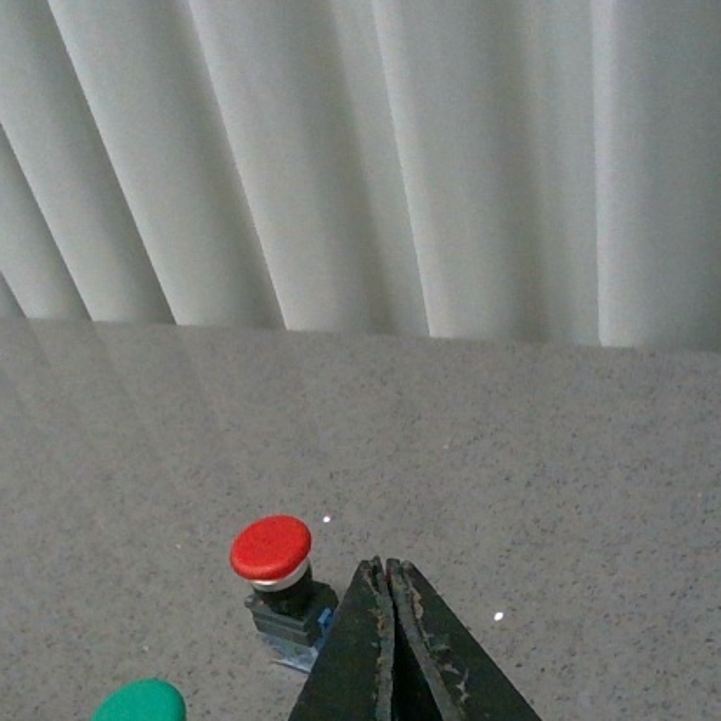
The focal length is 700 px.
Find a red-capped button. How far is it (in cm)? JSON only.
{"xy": [271, 549], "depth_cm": 30.6}
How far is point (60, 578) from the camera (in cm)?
44.4
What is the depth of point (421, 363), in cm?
54.2
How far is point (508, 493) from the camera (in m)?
0.402
